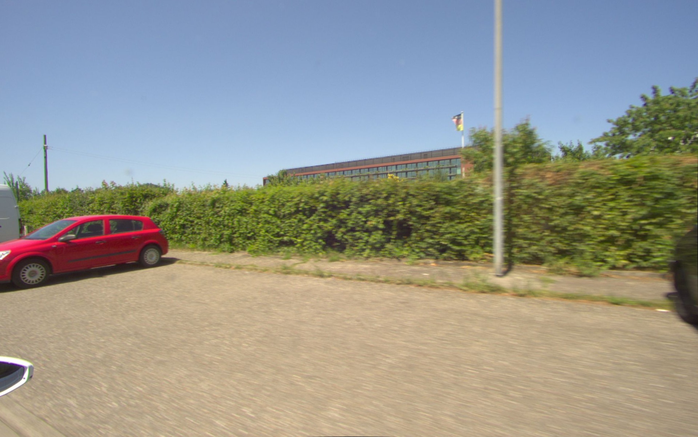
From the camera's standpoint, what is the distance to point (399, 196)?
27.8 ft

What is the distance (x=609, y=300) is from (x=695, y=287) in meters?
1.11

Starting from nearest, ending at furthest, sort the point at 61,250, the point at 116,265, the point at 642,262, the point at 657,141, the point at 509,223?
the point at 642,262 < the point at 509,223 < the point at 61,250 < the point at 116,265 < the point at 657,141

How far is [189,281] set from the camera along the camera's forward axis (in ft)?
25.3

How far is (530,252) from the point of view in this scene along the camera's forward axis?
7095 millimetres

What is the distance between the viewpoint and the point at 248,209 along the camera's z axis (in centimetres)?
1117

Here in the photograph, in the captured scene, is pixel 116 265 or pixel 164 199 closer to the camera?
pixel 116 265

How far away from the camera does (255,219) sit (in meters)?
10.9

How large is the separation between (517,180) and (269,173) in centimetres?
2653

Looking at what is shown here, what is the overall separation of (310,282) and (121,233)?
554 cm

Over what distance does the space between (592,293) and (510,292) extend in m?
1.16

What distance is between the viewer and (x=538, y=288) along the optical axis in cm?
586

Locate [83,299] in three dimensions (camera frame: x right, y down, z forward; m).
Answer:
(-4.77, 1.29, 6.40)

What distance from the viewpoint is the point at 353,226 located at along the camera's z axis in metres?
9.13

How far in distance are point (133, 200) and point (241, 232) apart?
6297mm

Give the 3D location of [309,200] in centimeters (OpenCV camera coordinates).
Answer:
(-111, -66, 984)

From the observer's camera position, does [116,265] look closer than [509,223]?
No

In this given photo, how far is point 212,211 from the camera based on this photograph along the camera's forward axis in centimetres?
1209

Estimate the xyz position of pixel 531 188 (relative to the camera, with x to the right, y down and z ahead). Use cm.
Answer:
(372, -73, 730)

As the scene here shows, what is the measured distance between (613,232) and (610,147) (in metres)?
11.8

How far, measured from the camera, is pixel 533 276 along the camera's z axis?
6.67 m

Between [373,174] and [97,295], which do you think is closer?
[97,295]

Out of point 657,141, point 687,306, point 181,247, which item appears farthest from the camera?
point 657,141
